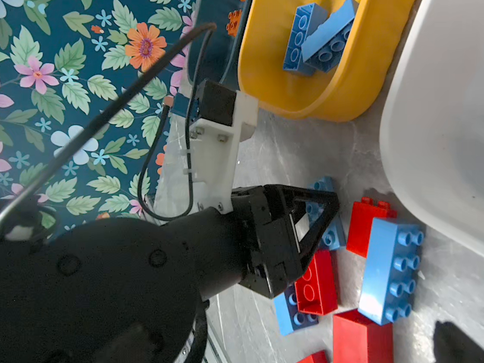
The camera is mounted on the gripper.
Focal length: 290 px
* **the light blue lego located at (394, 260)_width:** 4cm.
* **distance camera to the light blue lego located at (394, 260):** 19cm.
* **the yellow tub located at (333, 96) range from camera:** 21cm.
